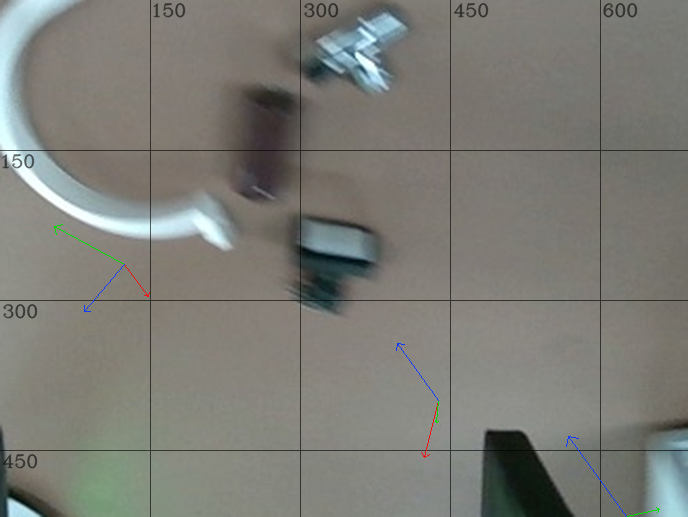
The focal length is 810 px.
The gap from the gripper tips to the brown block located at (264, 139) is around 31.0 cm.
